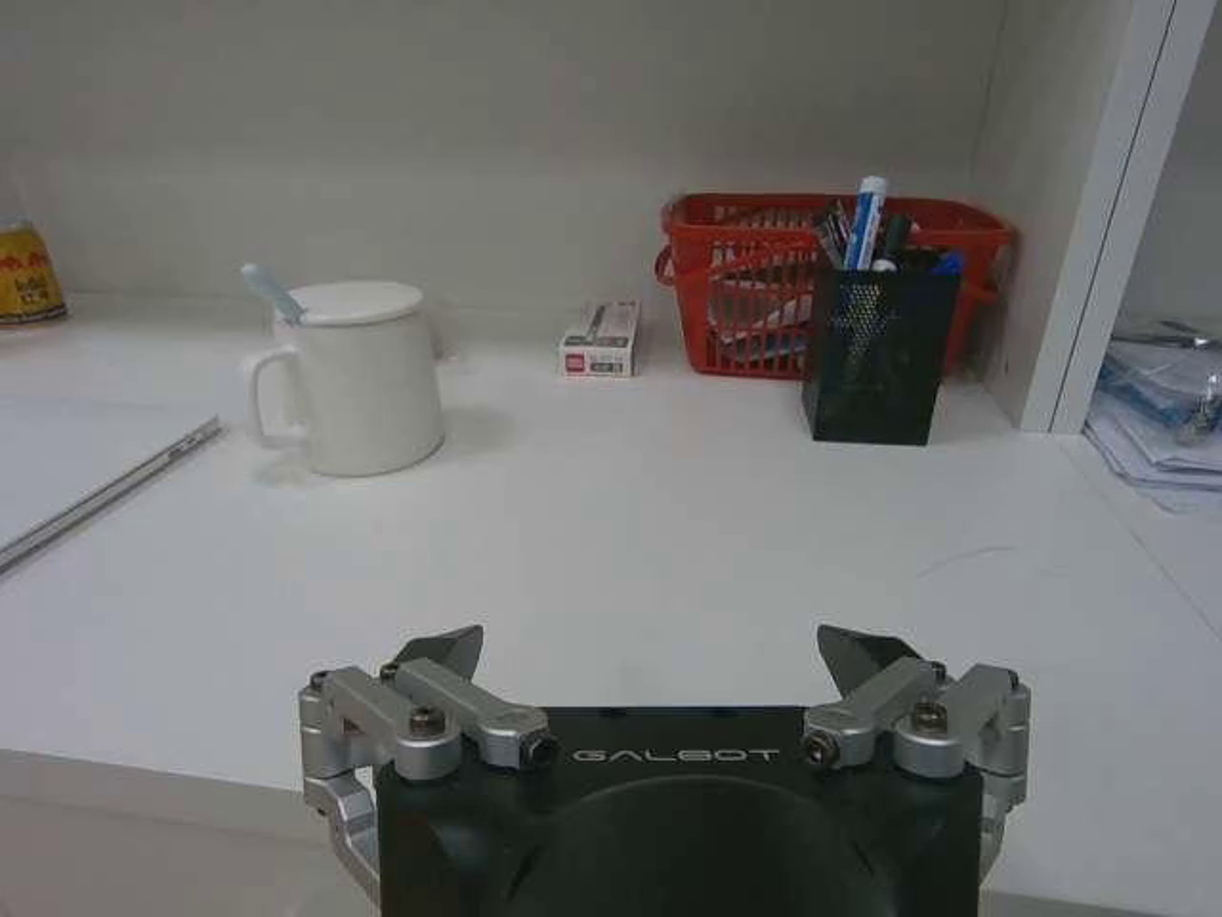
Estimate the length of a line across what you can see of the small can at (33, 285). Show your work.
Actual size ≈ 8.5 cm
Edges: (33, 228), (33, 321)
Size in pixels = 321 − 228 = 93 px
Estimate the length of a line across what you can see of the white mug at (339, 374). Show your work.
Actual size ≈ 11.2 cm
Edges: (328, 285), (353, 475)
Size in pixels = √((353 − 328)² + (475 − 285)²) = 192 px
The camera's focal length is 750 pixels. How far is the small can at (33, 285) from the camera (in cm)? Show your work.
Distance from the camera = focal length × actual size ÷ size in pixels = 750 × 8.5 ÷ 93 = 68.5 cm
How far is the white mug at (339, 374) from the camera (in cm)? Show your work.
Distance from the camera = focal length × actual size ÷ size in pixels = 750 × 11.2 ÷ 192 = 43.8 cm
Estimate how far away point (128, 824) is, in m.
0.272
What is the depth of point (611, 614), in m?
0.330
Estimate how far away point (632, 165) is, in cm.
68.5
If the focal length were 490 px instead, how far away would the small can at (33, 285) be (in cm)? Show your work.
Distance from the camera = focal length × actual size ÷ size in pixels = 490 × 8.5 ÷ 93 = 44.8 cm
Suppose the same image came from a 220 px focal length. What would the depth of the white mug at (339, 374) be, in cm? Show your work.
Distance from the camera = focal length × actual size ÷ size in pixels = 220 × 11.2 ÷ 192 = 12.8 cm
